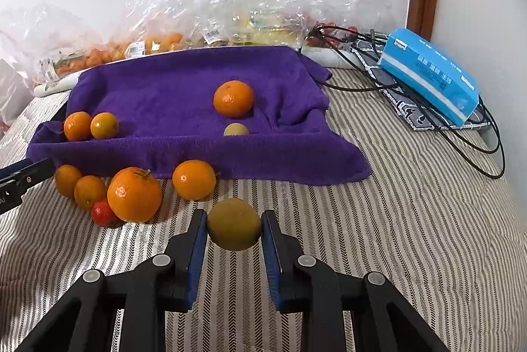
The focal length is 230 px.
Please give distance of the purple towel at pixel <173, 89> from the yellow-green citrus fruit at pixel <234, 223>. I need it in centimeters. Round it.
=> Just about 26 cm.
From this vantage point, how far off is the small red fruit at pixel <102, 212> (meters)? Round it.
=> I'd say 0.16 m.
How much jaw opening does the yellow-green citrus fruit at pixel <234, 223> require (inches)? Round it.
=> Approximately 1 in.
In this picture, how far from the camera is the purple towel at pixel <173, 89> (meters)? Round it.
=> Maybe 0.31 m.
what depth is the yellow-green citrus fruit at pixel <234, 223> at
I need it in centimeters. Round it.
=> About 10 cm from the camera.
